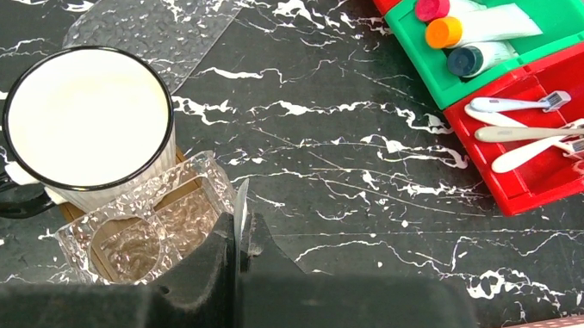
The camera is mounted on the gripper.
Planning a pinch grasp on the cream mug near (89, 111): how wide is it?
In reality, the cream mug near (89, 111) is 8.7 cm wide.
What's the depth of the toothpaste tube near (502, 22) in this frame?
In camera coordinates, the toothpaste tube near (502, 22) has a depth of 38.5 cm.
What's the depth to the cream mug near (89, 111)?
The z-distance from the camera to the cream mug near (89, 111) is 20.7 cm.
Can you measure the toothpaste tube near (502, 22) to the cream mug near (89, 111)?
The direct distance between the toothpaste tube near (502, 22) and the cream mug near (89, 111) works out to 41.0 cm.
